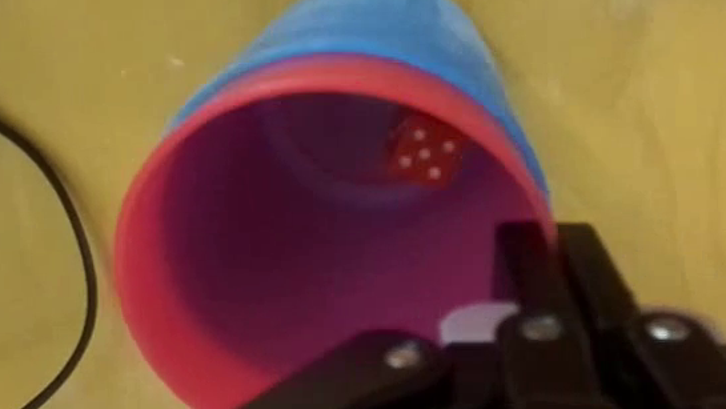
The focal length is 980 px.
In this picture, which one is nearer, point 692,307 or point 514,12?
point 514,12

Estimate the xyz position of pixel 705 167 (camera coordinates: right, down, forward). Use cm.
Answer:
(9.2, -1.0, 26.2)

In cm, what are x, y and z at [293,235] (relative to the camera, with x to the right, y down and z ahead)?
(-1.7, 0.7, 23.6)

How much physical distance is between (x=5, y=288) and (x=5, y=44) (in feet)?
0.272

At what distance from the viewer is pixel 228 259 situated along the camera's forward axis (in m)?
0.211

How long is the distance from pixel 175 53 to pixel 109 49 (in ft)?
0.056

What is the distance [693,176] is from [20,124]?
184 millimetres

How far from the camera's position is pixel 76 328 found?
1.008 feet

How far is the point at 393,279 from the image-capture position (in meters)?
0.229

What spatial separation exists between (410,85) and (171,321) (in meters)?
0.066

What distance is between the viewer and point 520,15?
0.795ft

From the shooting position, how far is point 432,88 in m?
0.158

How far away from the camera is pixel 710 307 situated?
0.287 metres

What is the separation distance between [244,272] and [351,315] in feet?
0.085

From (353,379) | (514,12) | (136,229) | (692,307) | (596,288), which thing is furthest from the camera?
(692,307)

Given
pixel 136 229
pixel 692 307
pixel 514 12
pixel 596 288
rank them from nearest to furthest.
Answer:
pixel 596 288, pixel 136 229, pixel 514 12, pixel 692 307

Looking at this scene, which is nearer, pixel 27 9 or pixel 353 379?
pixel 353 379

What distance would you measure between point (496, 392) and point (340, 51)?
6.9 cm

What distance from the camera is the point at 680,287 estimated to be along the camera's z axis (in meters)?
0.284

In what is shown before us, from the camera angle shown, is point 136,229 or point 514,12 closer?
point 136,229

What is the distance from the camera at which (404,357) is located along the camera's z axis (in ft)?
0.391

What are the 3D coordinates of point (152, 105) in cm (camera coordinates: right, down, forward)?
(-5.7, -2.7, 26.2)

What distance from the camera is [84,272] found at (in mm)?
294
